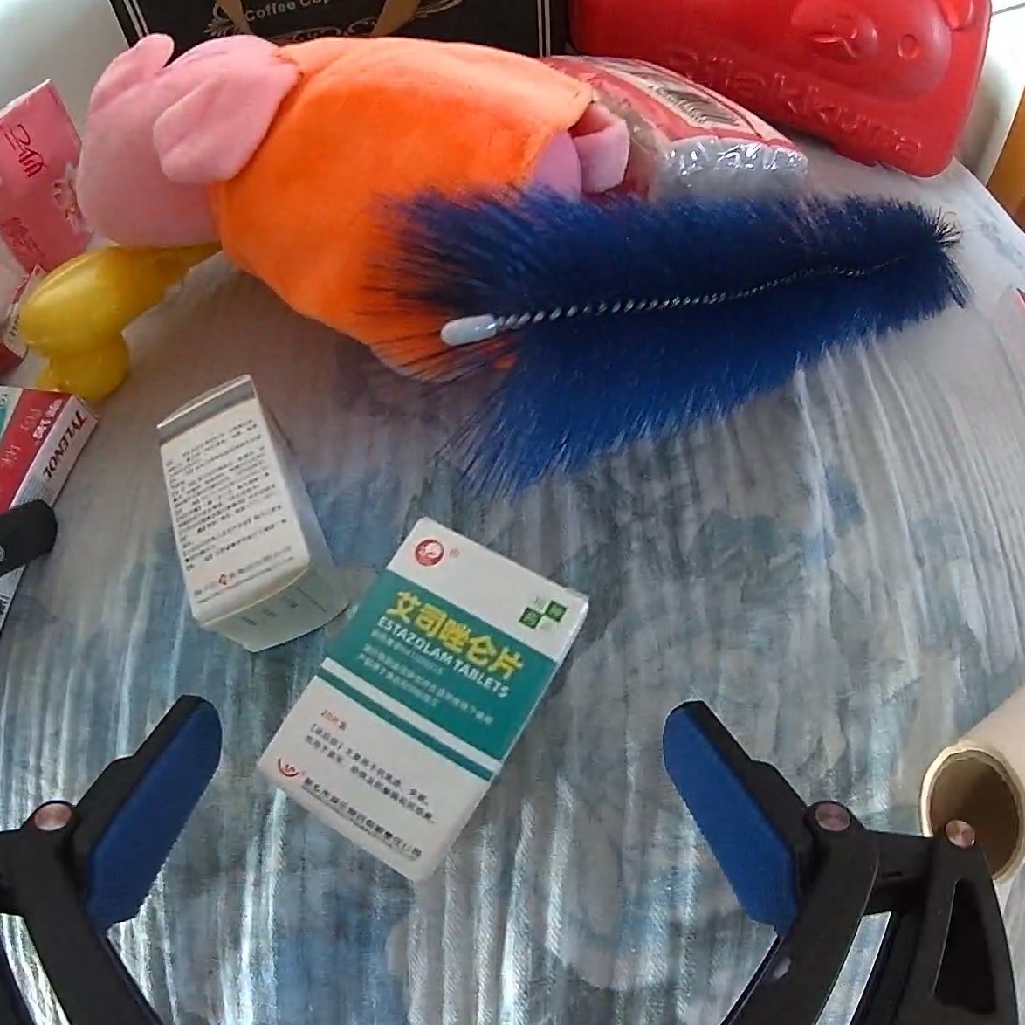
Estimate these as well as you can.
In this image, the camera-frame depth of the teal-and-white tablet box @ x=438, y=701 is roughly 8.9 cm.
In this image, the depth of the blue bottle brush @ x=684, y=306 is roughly 12.1 cm.
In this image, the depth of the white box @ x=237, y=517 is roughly 11.5 cm.
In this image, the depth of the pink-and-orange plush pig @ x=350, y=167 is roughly 10.3 cm.
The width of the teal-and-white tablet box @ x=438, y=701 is 3.7 cm.
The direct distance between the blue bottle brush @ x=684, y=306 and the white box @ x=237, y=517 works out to 12.4 cm.
